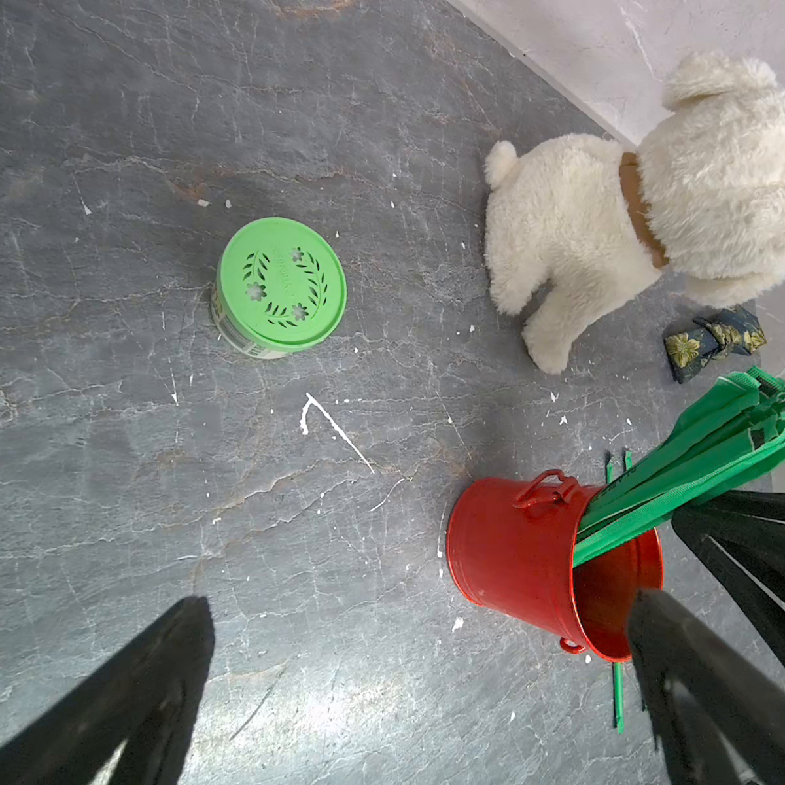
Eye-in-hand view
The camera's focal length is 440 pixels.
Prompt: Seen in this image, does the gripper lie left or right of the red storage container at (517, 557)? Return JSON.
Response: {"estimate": "left"}

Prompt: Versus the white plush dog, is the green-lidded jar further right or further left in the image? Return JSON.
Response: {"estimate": "left"}

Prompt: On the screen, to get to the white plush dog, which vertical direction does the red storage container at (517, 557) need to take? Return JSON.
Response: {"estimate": "up"}

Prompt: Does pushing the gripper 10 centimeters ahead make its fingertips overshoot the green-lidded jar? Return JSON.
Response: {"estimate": false}

